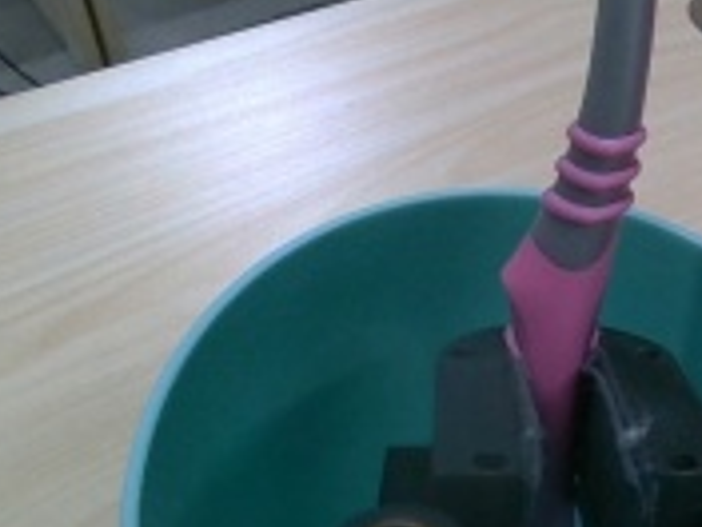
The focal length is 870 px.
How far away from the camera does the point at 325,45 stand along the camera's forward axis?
336 millimetres

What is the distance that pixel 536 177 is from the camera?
0.281 meters

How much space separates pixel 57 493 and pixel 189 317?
59 millimetres

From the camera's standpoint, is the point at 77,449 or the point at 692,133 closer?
the point at 77,449

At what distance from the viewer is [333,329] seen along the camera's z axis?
0.423 feet

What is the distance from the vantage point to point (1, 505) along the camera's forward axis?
20.7 centimetres

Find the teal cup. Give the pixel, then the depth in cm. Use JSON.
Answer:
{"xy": [277, 365], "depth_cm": 12.4}

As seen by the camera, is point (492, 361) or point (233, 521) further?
point (233, 521)

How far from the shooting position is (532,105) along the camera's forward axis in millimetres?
308

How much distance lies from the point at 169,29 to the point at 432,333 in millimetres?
1593

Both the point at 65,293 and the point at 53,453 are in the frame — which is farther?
the point at 65,293

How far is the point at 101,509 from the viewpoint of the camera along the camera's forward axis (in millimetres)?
205

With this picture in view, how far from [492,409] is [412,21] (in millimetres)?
283

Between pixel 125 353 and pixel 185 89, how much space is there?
11.7 centimetres

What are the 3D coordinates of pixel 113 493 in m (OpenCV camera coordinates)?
(-0.055, 0.054, 0.208)

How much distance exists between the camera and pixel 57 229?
27.1cm

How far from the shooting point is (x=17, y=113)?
1.018ft

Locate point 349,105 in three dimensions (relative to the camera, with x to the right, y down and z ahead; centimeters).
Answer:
(0.1, -5.4, 31.0)
